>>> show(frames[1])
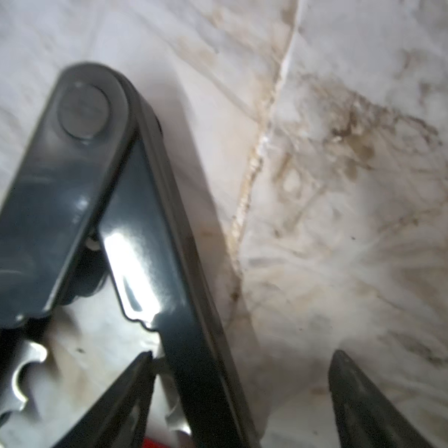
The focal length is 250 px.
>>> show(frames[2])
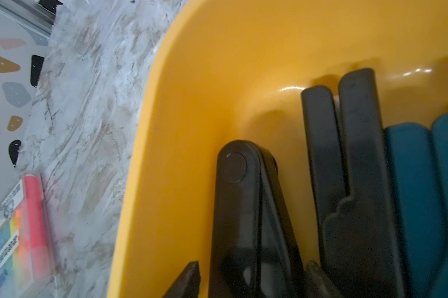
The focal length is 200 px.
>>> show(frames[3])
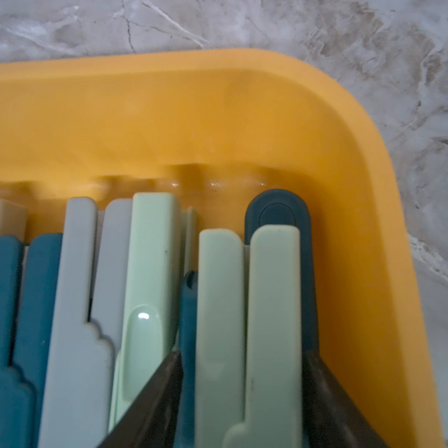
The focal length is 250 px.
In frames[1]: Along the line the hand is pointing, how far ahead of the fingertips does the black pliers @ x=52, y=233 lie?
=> Around 7 millimetres to go.
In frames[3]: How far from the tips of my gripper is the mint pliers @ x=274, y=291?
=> I estimate 33 millimetres.
